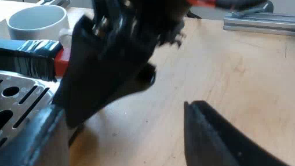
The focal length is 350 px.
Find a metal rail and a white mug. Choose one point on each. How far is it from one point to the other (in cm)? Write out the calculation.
Metal rail: at (260, 21), depth ≈ 56.4 cm
White mug: at (37, 22), depth ≈ 51.3 cm
Gap in the image plane ≈ 34.5 cm
Depth gap = 56.4 − 51.3 = 5.1 cm
Straight-line distance = √(gap in the image plane² + depth gap²) = √(34.5² + 5.1²) = 34.9 cm
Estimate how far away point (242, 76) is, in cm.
48.0
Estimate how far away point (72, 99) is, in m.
0.249
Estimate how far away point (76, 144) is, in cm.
39.6
